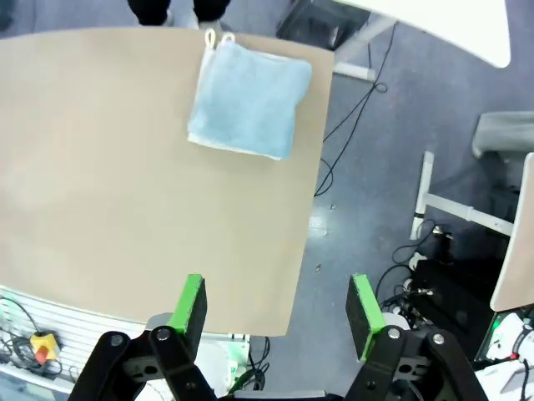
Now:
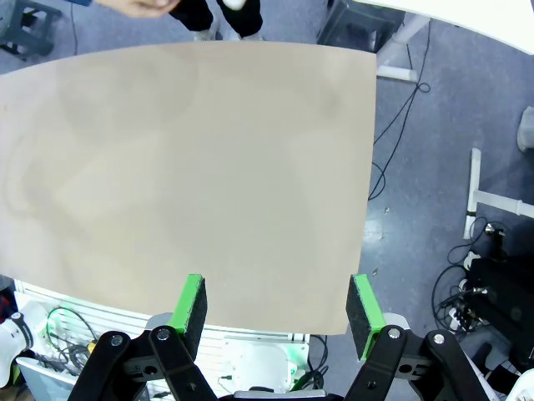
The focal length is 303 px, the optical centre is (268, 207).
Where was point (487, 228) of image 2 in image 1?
[435, 230]
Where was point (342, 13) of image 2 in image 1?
[305, 7]
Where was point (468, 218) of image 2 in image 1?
[415, 219]
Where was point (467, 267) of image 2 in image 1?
[413, 268]
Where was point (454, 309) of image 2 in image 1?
[398, 308]
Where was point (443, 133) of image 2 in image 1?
[396, 134]
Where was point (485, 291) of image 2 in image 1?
[430, 293]
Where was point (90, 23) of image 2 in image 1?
out of view
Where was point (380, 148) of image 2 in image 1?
[330, 144]
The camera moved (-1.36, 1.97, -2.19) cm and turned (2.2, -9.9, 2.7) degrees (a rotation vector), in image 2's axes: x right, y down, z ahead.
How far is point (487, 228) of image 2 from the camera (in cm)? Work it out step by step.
Match in image 1: (435, 230)
Lens distortion: too large to triangulate
Depth ≈ 141.2 cm
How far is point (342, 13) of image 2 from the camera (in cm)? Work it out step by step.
Match in image 1: (305, 7)
Lens distortion: too large to triangulate
Depth ≈ 97.0 cm
